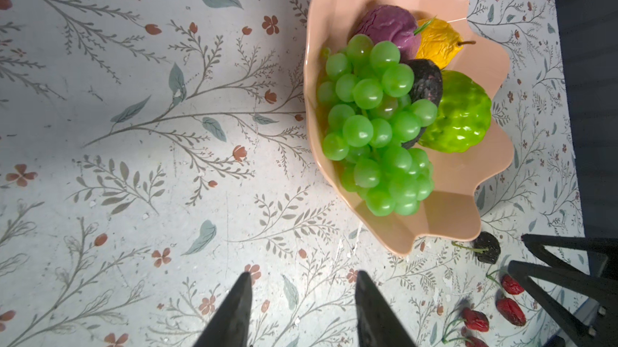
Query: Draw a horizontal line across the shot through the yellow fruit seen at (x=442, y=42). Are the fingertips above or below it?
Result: Below
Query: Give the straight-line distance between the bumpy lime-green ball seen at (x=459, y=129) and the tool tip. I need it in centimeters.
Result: 19.0 cm
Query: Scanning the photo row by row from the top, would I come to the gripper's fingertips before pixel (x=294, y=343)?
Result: Yes
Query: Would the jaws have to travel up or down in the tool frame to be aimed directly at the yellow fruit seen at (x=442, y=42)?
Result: Up
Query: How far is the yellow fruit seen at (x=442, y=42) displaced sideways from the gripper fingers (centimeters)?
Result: Right by 12.8 cm
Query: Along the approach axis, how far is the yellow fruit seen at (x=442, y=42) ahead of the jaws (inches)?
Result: 6.8 in
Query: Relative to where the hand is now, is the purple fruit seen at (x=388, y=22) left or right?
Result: Right
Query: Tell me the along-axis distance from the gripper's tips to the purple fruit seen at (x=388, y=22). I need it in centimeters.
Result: 16.1 cm
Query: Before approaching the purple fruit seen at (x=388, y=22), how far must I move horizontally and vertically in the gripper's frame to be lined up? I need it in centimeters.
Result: Right by 7.3 cm, up by 8.1 cm
